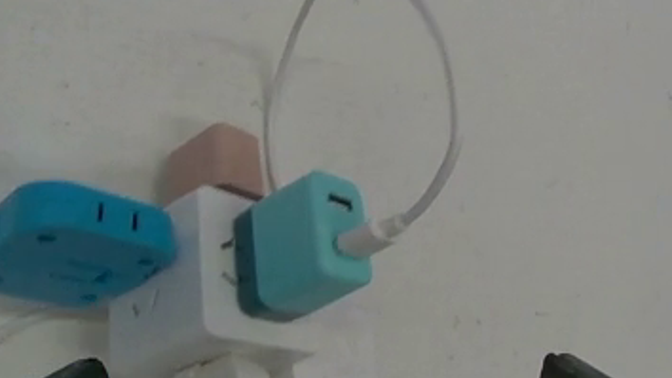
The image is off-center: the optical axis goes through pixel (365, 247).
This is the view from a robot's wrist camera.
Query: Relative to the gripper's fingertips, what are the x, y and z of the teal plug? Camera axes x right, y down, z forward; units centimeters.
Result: (-1.6, -1.7, 9.8)
